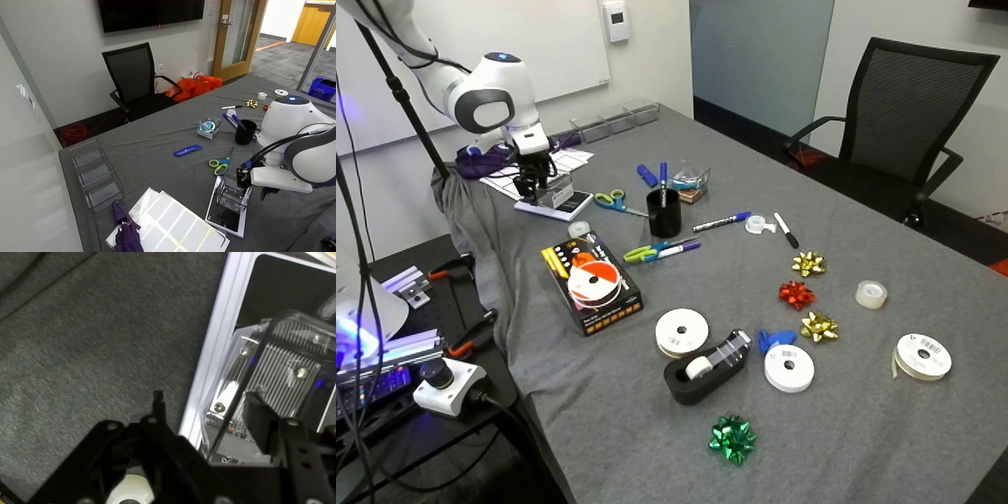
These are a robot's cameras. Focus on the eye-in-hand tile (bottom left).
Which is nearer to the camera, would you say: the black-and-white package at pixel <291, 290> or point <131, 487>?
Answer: The black-and-white package at pixel <291, 290>.
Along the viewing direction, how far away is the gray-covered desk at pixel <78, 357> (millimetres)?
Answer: Around 224 mm.
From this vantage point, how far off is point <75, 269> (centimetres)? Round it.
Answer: Around 21 cm.
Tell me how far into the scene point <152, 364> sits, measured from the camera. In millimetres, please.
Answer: Around 231 mm.
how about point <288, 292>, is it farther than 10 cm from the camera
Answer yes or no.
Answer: Yes.
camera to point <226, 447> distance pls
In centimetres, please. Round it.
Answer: Around 24 cm.
